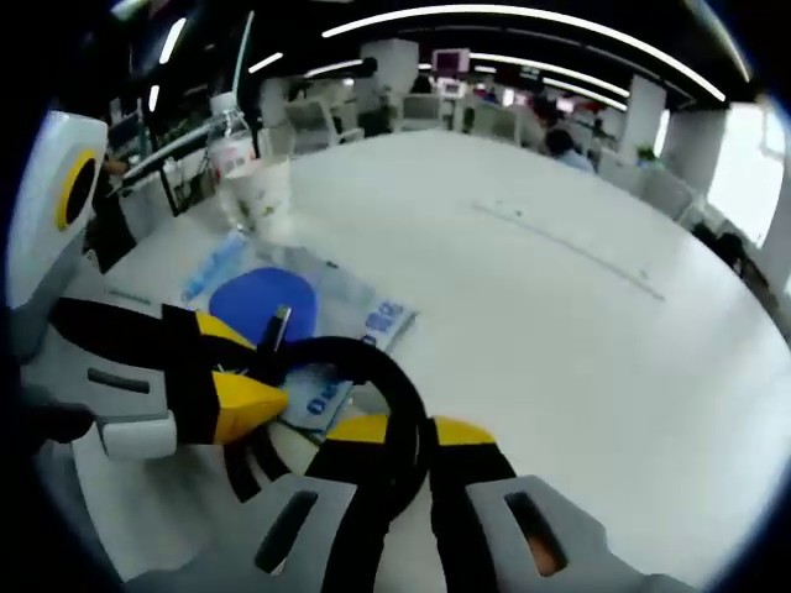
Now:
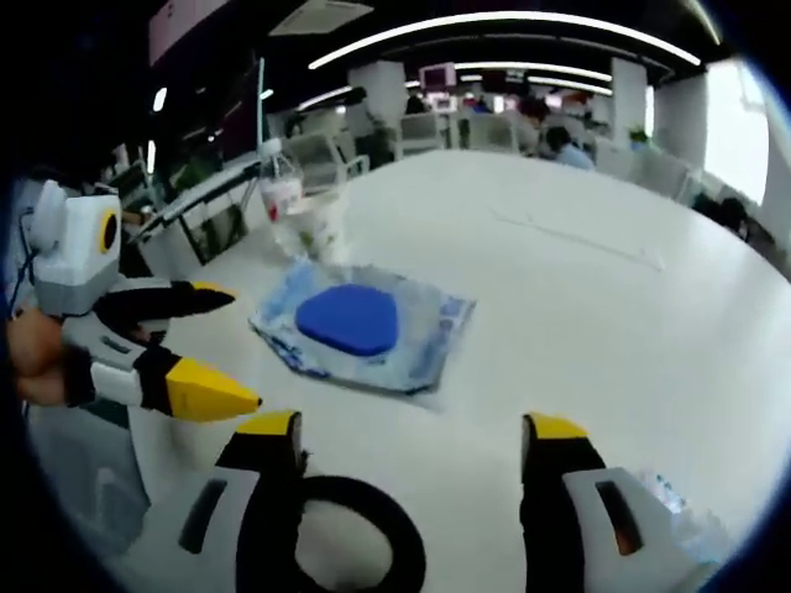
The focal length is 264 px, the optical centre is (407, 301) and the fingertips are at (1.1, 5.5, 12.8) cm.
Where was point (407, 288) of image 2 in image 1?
[336, 281]
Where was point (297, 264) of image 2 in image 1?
[228, 237]
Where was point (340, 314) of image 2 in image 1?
[252, 303]
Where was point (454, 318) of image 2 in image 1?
[381, 332]
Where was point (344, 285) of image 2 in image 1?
[268, 268]
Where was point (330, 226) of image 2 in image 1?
[269, 196]
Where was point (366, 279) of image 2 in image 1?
[294, 264]
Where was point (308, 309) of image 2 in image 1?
[224, 292]
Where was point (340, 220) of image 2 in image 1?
[284, 190]
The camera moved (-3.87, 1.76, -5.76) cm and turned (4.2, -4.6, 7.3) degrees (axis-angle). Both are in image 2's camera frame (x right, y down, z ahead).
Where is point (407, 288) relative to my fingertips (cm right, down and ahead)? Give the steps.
Same point in image 1: (336, 281)
Lens distortion: small
Without the rotation = (336, 281) rotated by (-4.2, 4.6, -7.3) degrees = (358, 308)
Shift in x = 358 - 407 = -49 px
Pixels from centre = 358 - 407 = -49 px
Depth = (focal length * move right - pixels from centre * move ahead) / shift = (264 * (-3.87) - (-49) * (-5.76)) / (-49) = (-1021.68 - 282.24) / (-49) = -1303.92 / (-49) = 26.6 cm
Right of the camera = (x - centre x) * depth / focal length = (407 - 407) * 26.6 / 264 = 0.0 cm
Down from the camera = (y - centre y) * depth / focal length = (288 - 301) * 26.6 / 264 = -1.3 cm
Offset = (right, down, depth) - fingertips = (0.0, -1.3, 26.6) - (1.1, 5.5, 12.8) = (-1.1, -6.8, 13.8) cm
Between the fingers? no
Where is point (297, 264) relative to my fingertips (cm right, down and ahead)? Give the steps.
Same point in image 1: (228, 237)
Lens distortion: too large to triangulate
Estimated depth ~ 29.5 cm
Right of the camera ~ -13.3 cm
Down from the camera ~ -4.3 cm
Offset = (right, down, depth) - fingertips = (-13.3, -4.3, 29.5) - (1.1, 5.5, 12.8) = (-14.4, -9.8, 16.7) cm
Between the fingers? no
